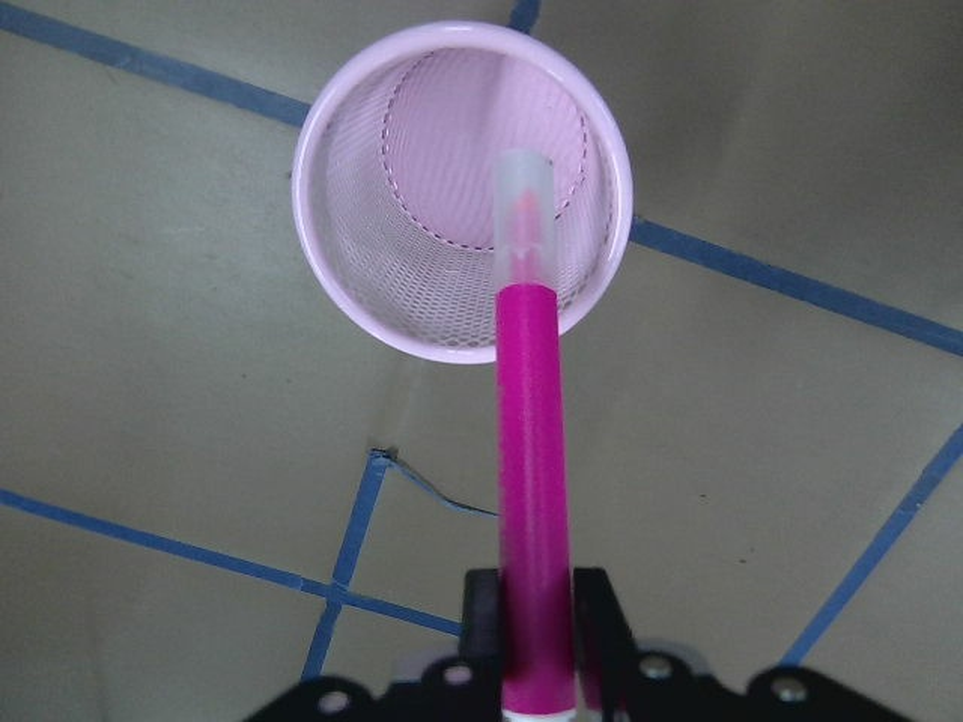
Prompt: Could you estimate how far the pink pen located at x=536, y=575 is from the camera, in inches? Digits only.
Response: 5.7

Prompt: in my own camera frame should I move up or down so I'm pointing straight at the pink pen
Response: up

